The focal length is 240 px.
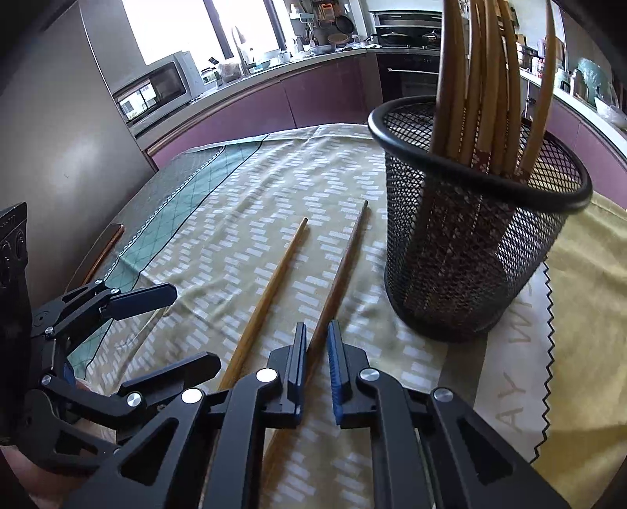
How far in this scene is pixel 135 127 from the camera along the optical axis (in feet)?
1.93

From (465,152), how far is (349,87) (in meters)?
2.00

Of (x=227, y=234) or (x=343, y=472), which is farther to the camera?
(x=227, y=234)

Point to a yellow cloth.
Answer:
(579,297)

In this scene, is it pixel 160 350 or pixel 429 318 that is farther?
pixel 160 350

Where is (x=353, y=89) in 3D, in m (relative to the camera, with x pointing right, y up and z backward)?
(0.322, 1.498, -1.546)

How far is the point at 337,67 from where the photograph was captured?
1.25 meters

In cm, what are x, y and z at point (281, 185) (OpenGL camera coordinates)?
(-3.4, 9.0, -24.0)

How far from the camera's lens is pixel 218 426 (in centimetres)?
6.5

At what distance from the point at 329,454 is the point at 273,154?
1.050 ft

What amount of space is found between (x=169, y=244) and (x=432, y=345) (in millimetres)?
263

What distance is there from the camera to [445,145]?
8.9 cm

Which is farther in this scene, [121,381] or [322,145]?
[322,145]

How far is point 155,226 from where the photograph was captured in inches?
10.48

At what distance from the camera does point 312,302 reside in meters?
0.15

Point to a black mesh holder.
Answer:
(470,243)

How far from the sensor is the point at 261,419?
64 mm

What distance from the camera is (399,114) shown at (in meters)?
0.09

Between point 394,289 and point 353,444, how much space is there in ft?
0.28
